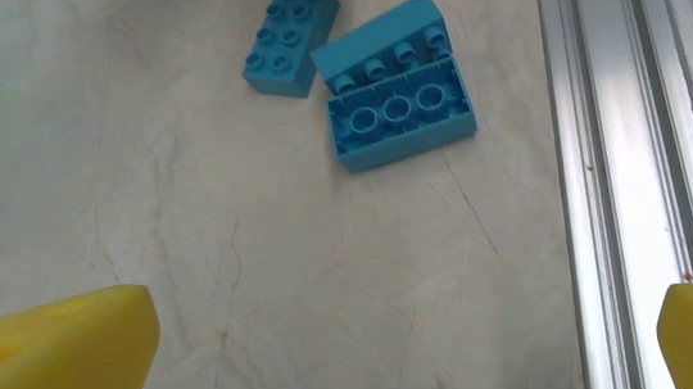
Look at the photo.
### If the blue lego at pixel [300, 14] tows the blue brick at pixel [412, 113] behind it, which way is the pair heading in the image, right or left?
left

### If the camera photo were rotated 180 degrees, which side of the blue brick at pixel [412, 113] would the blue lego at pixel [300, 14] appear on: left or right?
right

